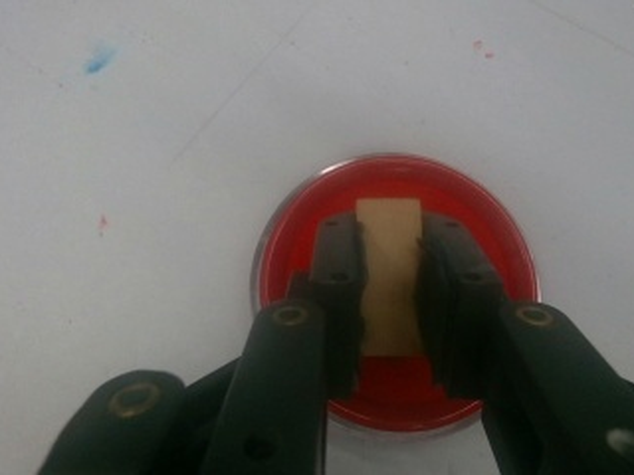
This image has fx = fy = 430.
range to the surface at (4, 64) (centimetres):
15.5
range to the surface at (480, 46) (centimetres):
15.6
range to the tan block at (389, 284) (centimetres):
9.2
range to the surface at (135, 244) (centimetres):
13.5
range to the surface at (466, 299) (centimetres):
7.2
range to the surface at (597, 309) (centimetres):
12.7
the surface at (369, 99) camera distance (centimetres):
15.0
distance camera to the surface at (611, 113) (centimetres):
14.8
